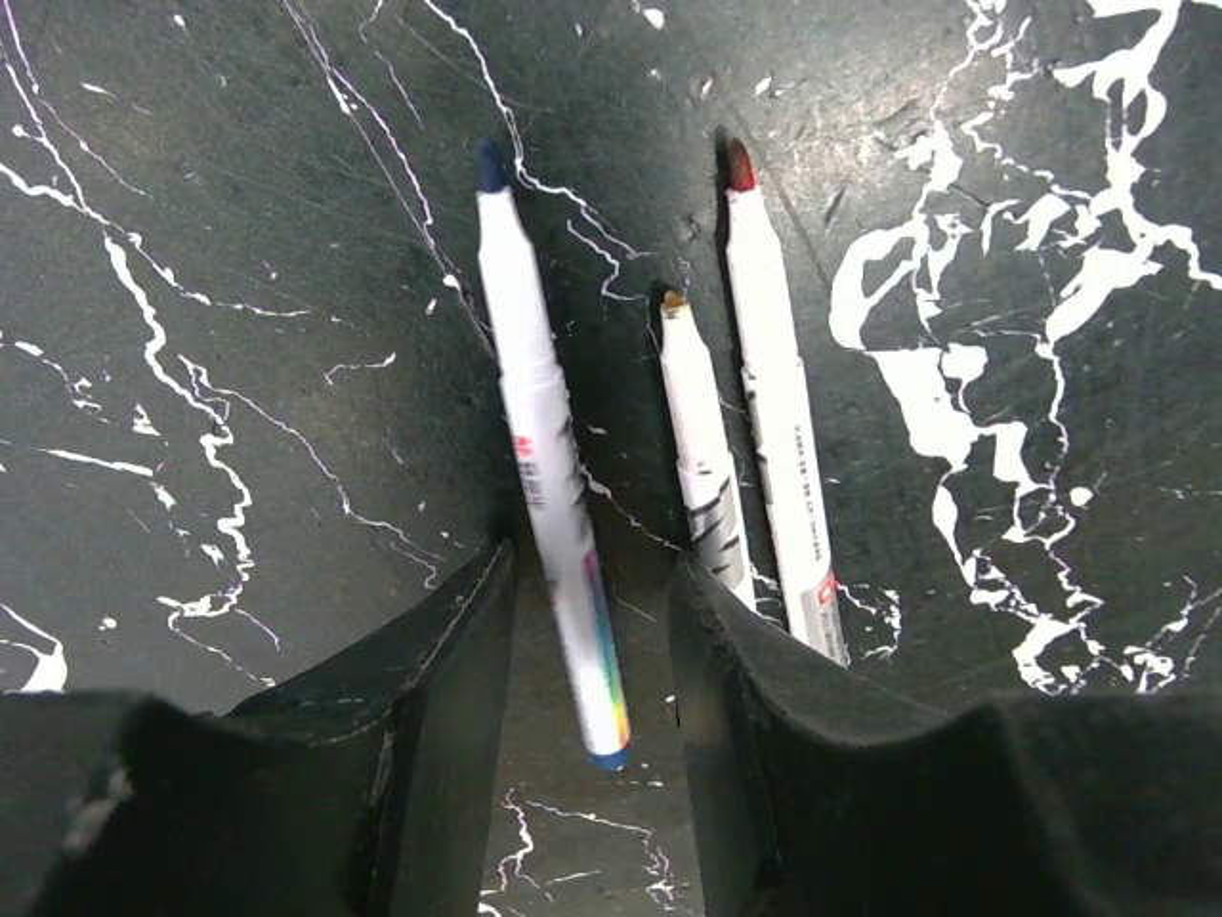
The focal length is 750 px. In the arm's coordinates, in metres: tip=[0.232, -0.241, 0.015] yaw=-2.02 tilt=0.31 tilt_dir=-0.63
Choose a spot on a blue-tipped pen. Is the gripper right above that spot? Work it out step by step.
Blue-tipped pen: pixel (489, 163)
Spot straight below the gripper: (588, 558)
Error right in the picture: about -0.014 m
Error up in the picture: about 0.074 m
Picture right, in the arm's axes = (cos(yaw), sin(yaw)) = (cos(-2.02), sin(-2.02)) = (-0.434, -0.901)
Picture up, in the arm's axes = (-sin(yaw), cos(yaw)) = (0.901, -0.434)
Move = error right * picture right + error up * picture up = -0.014 * (-0.434, -0.901) + 0.074 * (0.901, -0.434) = (0.073, -0.020) m
New position = tip + move = (0.232, -0.241) + (0.073, -0.020) = (0.305, -0.261) m
Length of the move = sqrt(0.073^2 + (-0.020)^2) = 0.076 m
Lined up (within 0.02 m)? 0.076 >= 0.02, so no
